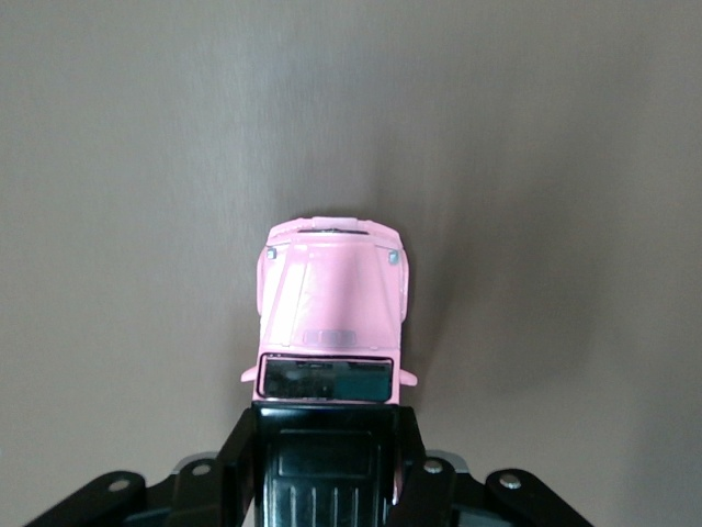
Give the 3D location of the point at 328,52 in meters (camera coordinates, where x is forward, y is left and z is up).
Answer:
(0.144, 0.009, 0.074)

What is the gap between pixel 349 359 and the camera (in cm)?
13.0

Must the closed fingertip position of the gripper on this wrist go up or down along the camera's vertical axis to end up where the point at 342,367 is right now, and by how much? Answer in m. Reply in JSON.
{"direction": "up", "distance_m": 0.032}

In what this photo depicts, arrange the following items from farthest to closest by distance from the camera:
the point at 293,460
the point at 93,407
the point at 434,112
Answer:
the point at 93,407 → the point at 434,112 → the point at 293,460

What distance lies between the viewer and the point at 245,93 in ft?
0.483

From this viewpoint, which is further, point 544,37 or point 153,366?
point 153,366

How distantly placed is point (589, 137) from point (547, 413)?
106 millimetres

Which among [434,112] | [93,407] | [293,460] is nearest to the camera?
[293,460]

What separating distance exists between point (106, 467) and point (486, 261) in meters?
0.175

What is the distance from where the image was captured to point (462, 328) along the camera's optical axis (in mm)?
162

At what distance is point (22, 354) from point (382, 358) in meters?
0.143

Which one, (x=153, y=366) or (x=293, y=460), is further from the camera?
(x=153, y=366)

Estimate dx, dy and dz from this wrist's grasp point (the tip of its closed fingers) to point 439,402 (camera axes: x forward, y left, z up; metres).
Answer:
(0.004, -0.044, 0.009)

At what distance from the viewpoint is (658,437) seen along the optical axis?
171 millimetres

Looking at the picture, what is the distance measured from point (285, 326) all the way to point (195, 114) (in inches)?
3.21

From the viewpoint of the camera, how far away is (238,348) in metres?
0.165

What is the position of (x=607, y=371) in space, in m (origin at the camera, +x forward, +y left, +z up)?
(0.165, -0.099, -0.041)

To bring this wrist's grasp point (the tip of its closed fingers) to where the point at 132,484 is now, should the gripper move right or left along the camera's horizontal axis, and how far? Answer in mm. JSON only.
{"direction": "left", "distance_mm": 46}

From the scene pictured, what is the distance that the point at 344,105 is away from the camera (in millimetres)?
147

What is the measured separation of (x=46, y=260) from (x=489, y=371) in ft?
0.572

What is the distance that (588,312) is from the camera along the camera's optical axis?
161mm

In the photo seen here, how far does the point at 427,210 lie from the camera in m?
0.154

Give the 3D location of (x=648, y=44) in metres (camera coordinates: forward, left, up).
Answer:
(0.143, -0.100, 0.076)

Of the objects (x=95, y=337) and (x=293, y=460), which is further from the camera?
(x=95, y=337)

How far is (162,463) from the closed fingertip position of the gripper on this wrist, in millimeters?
72

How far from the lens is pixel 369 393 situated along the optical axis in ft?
0.417

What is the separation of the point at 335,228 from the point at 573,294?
0.308 feet
